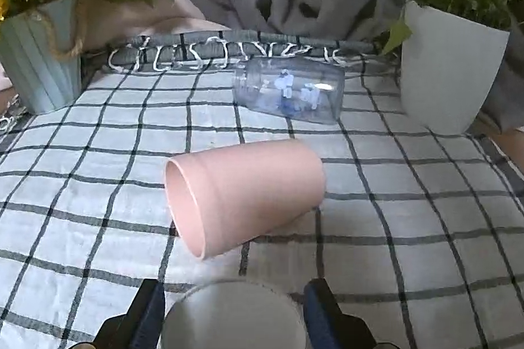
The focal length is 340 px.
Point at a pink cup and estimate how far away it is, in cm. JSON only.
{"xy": [229, 194], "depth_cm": 21.3}
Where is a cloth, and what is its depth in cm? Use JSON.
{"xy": [431, 240], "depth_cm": 24.7}
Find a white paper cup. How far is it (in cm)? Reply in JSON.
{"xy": [232, 341], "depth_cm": 10.7}
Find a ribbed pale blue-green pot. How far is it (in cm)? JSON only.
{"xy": [48, 83], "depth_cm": 40.5}
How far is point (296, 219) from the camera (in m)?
0.270
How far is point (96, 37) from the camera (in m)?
0.486
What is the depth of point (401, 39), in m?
0.309
